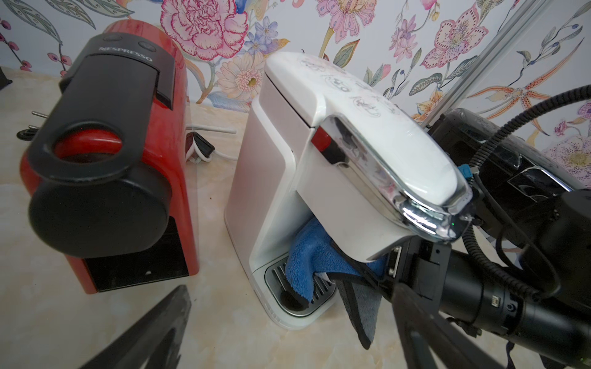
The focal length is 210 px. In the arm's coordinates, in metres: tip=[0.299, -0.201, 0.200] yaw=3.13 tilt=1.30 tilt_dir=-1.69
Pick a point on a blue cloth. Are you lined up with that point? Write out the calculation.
Blue cloth: pixel (315, 256)
Where the gripper would land, going straight down: (230, 360)
Offset right in the picture ≈ 0.061 m
Offset up in the picture ≈ 0.075 m
Picture right, in the arm's axes = (cos(yaw), sin(yaw)) = (cos(3.13), sin(3.13)) = (-1.000, 0.012)
Picture up, in the arm's axes = (-sin(yaw), cos(yaw)) = (-0.012, -1.000)
Move = offset right · picture right + offset up · picture up = 0.061 · (-1.000, 0.012) + 0.075 · (-0.012, -1.000) = (-0.062, -0.074) m
Target = tip + move = (0.299, -0.201) + (-0.062, -0.074) = (0.237, -0.275) m
Distance to move = √((-0.062)² + (-0.074)²) = 0.097 m
Lined up (within 0.02 m)? 0.097 ≥ 0.02, so no
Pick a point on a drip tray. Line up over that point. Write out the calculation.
Drip tray: pixel (275, 279)
Where the gripper would land, going straight down: (230, 360)
Offset right in the picture ≈ 0.037 m
Offset up in the picture ≈ 0.073 m
Picture right, in the arm's axes = (cos(yaw), sin(yaw)) = (cos(3.13), sin(3.13)) = (-1.000, 0.012)
Picture up, in the arm's axes = (-sin(yaw), cos(yaw)) = (-0.012, -1.000)
Move = offset right · picture right + offset up · picture up = 0.037 · (-1.000, 0.012) + 0.073 · (-0.012, -1.000) = (-0.038, -0.073) m
Target = tip + move = (0.299, -0.201) + (-0.038, -0.073) = (0.261, -0.274) m
Distance to move = √((-0.038)² + (-0.073)²) = 0.082 m
Lined up before the move (within 0.02 m)? 0.082 ≥ 0.02, so no
